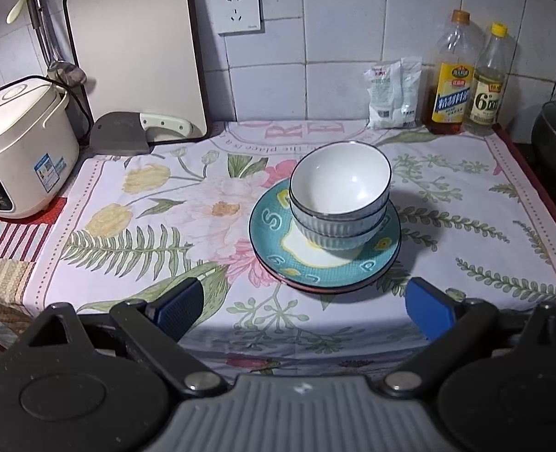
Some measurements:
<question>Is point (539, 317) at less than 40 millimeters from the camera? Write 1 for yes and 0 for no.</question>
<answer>0</answer>
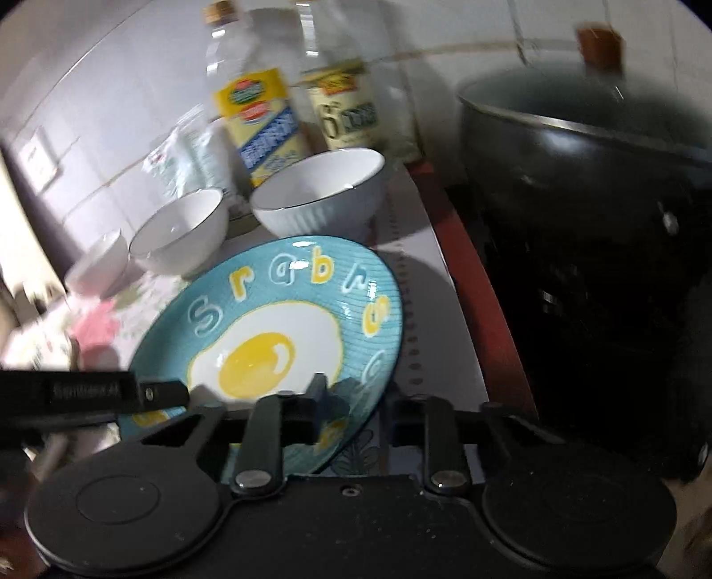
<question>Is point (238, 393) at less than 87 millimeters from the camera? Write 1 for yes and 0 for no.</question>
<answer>0</answer>
